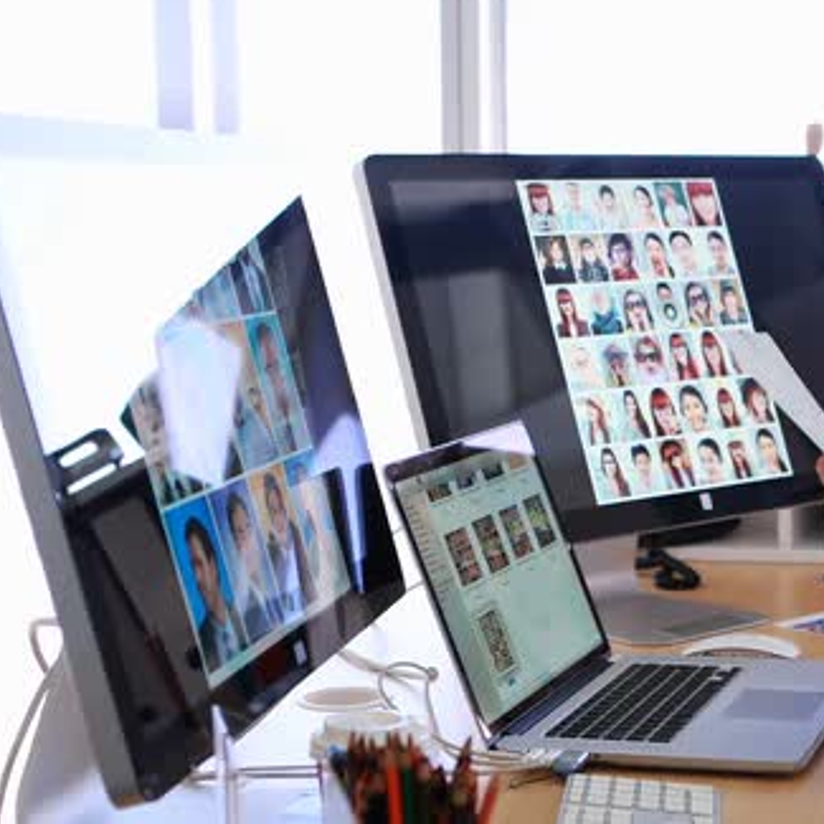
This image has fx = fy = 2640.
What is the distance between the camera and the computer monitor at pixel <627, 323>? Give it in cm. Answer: ~282.5cm.
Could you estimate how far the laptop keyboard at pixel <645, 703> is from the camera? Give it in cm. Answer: ~244.8cm.
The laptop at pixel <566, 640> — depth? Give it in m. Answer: ~2.530m.
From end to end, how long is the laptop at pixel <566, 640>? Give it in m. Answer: ~0.457m.
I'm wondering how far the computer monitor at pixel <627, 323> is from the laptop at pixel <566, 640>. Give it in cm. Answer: ~43.3cm.
